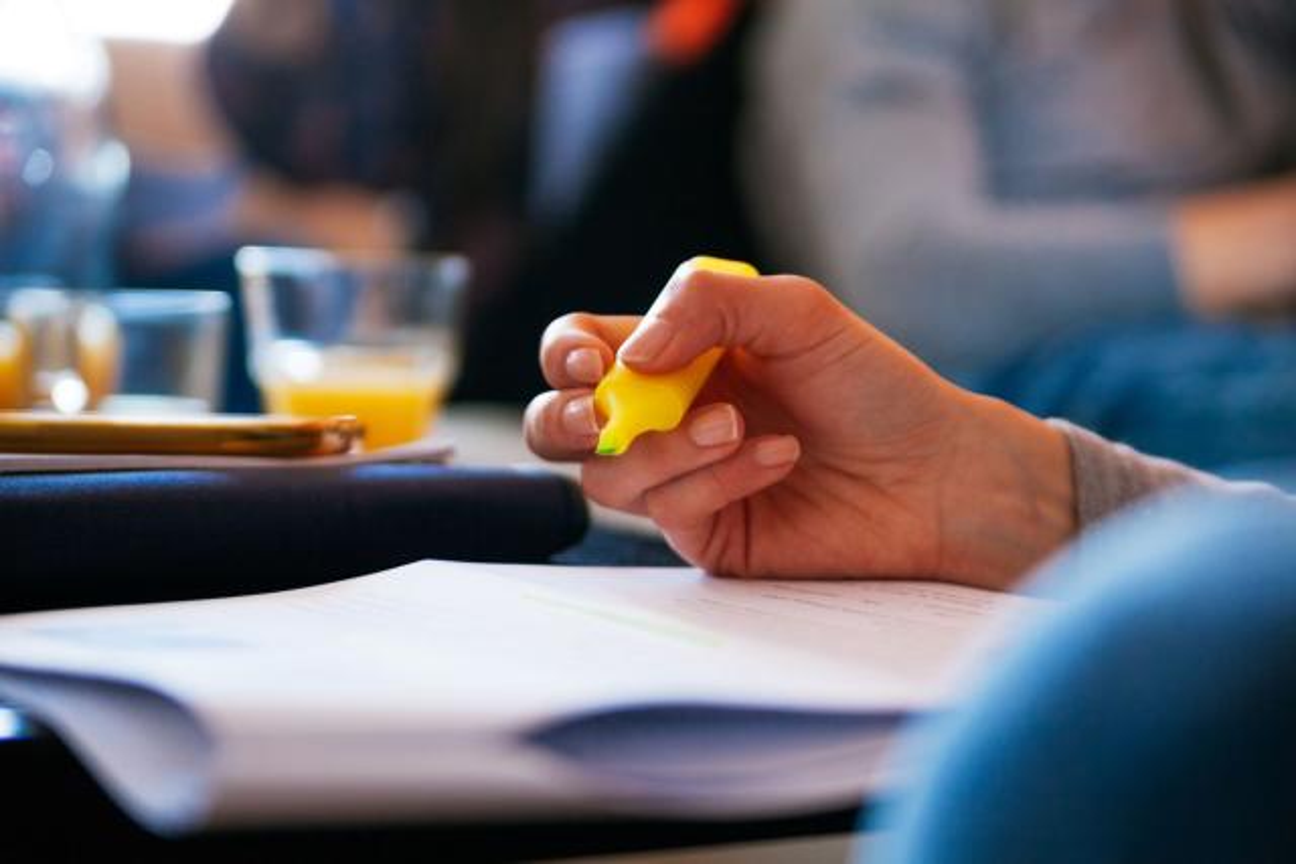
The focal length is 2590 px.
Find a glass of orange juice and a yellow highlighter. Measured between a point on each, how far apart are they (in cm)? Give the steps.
Glass of orange juice: pixel (355, 334), depth ≈ 99.9 cm
Yellow highlighter: pixel (655, 391), depth ≈ 66.0 cm
Gap in the image plane ≈ 11.8 cm
Depth gap = 99.9 - 66.0 = 33.9 cm
Total distance = √(gap in the image plane² + depth gap²) = √(11.8² + 33.9²) = 35.9 cm
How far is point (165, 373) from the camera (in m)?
0.924
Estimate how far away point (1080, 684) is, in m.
0.439
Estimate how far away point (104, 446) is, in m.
0.671
